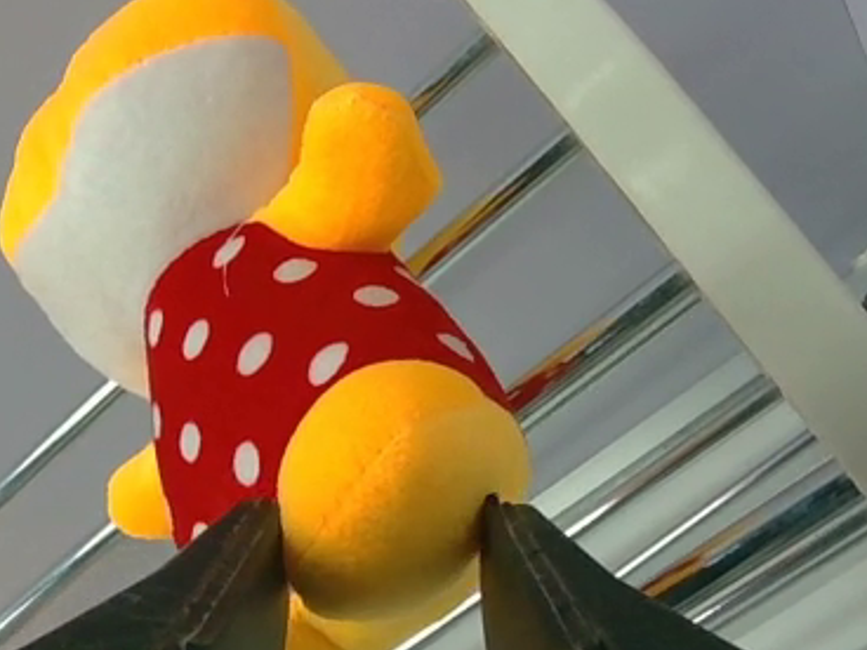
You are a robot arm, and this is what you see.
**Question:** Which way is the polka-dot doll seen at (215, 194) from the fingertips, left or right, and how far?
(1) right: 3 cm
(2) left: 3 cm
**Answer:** 2

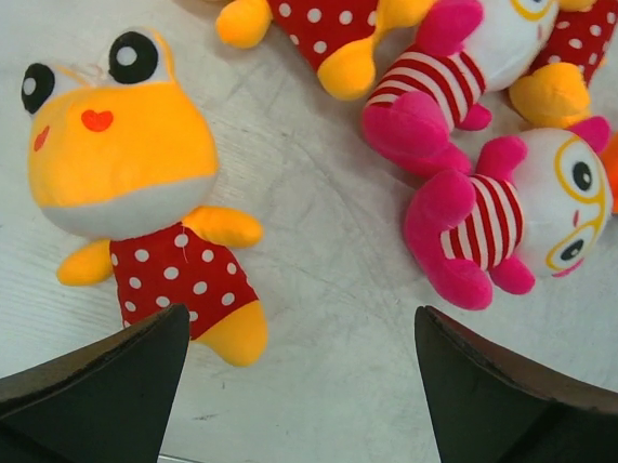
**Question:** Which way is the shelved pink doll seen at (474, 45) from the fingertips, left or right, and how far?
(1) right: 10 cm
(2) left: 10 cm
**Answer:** 1

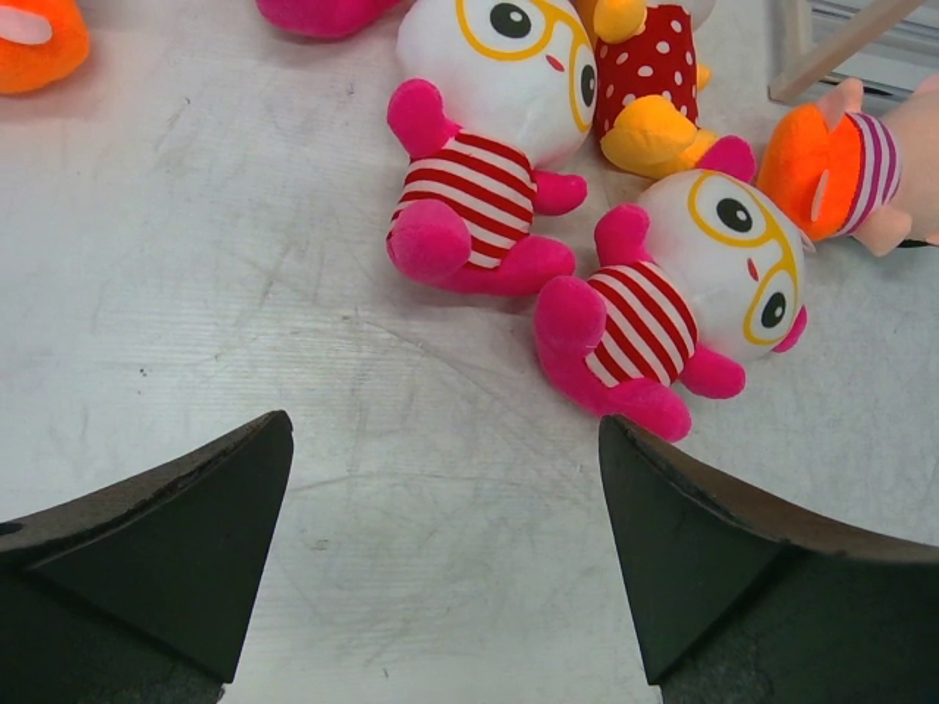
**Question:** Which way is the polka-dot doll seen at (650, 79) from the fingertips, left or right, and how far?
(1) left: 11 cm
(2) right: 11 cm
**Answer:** 2

